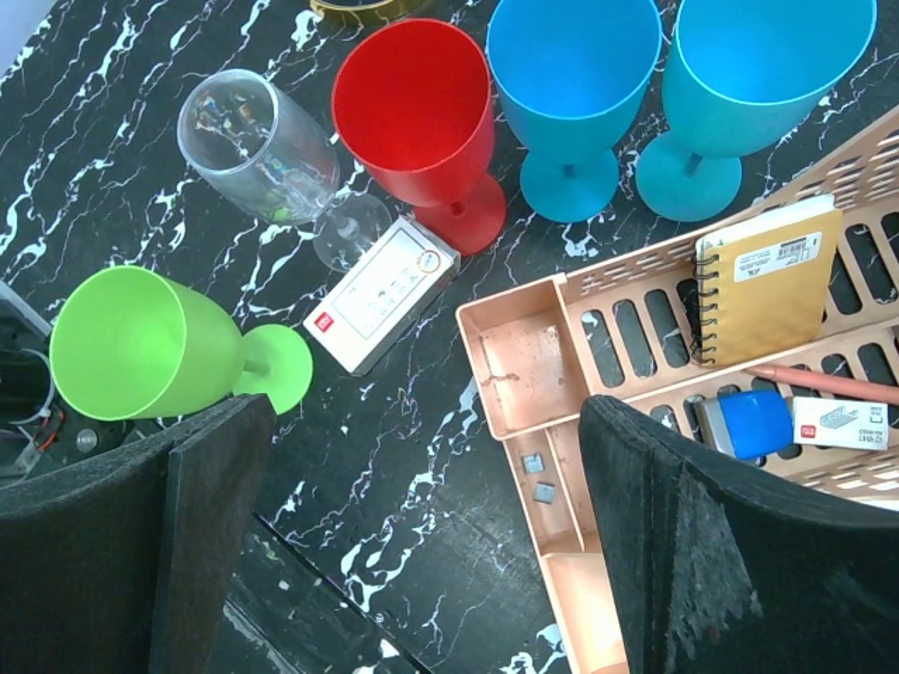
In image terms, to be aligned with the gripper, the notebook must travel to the left.
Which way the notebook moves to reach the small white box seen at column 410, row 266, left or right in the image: left.
